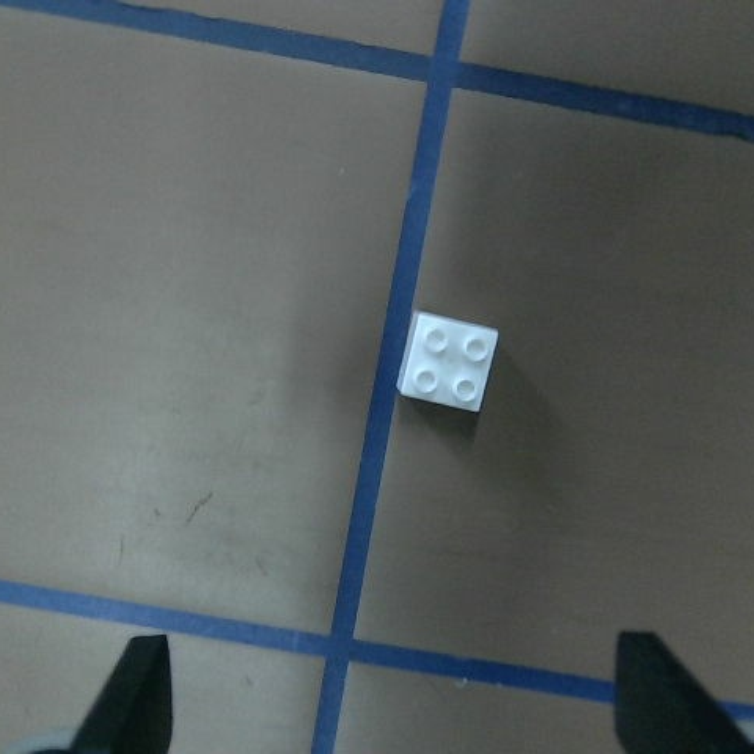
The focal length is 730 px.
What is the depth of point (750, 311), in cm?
28.3
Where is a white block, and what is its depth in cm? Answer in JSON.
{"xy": [450, 352], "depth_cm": 27.0}
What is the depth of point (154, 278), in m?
0.286
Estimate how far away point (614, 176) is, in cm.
27.8
